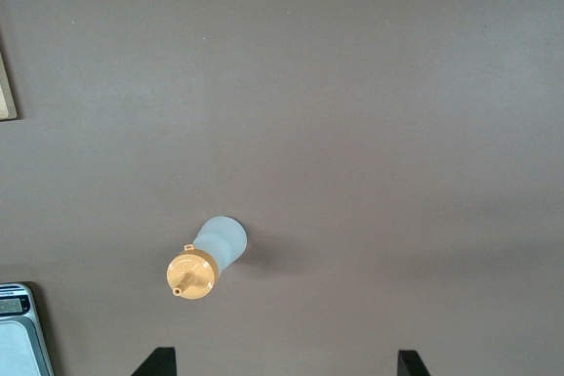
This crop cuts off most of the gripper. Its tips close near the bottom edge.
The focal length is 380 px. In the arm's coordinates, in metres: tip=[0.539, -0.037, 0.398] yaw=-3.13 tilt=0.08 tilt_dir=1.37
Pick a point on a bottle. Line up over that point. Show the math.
Bottle: pixel (207, 258)
Where the gripper would land: (308, 208)
Gap right in the image ≈ -0.109 m
Gap up in the image ≈ -0.030 m
Image right, in the arm's axes = (cos(yaw), sin(yaw)) = (cos(-3.13), sin(-3.13)) = (-1.000, -0.012)
Image up, in the arm's axes = (-sin(yaw), cos(yaw)) = (0.012, -1.000)
Move = gap right · image right + gap up · image up = -0.109 · (-1.000, -0.012) + (-0.030) · (0.012, -1.000) = (0.109, 0.031) m
Target = tip + move = (0.539, -0.037) + (0.109, 0.031) = (0.648, -0.006) m
Distance to move = √(0.109² + 0.031²) = 0.113 m
Lined up already (within 0.02 m)? 0.113 ≥ 0.02, so no
